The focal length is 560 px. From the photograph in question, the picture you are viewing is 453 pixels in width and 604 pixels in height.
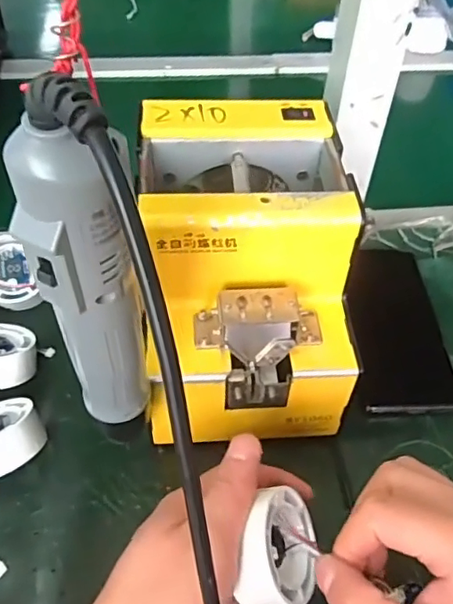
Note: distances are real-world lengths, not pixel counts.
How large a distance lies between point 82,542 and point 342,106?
343 millimetres

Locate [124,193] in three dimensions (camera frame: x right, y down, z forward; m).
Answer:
(-0.025, -0.026, 0.140)

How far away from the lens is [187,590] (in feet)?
0.76

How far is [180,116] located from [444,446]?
27.8cm

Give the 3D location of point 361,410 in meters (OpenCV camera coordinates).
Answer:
(0.096, 0.077, 0.395)

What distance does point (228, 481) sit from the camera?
0.26 metres

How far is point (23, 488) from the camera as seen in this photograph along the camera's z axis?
13.60 inches

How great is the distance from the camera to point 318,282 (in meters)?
0.34

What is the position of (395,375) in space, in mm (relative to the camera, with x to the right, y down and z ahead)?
(125, 54, 414)

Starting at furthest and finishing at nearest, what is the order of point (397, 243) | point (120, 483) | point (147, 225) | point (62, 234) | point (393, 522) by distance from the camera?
1. point (397, 243)
2. point (120, 483)
3. point (147, 225)
4. point (393, 522)
5. point (62, 234)

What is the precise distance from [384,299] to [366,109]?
0.15 meters

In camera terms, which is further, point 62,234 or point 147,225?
point 147,225

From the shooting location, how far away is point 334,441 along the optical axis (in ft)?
1.24

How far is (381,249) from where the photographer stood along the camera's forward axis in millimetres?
498

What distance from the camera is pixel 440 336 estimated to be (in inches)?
17.03

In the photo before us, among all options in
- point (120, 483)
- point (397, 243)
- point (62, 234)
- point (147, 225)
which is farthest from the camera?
point (397, 243)

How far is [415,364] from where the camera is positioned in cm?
41.8

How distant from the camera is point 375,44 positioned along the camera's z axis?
38.6cm

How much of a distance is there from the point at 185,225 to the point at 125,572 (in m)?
0.17

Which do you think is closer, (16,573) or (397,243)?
(16,573)

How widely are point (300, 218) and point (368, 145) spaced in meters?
0.17

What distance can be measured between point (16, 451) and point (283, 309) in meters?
0.17
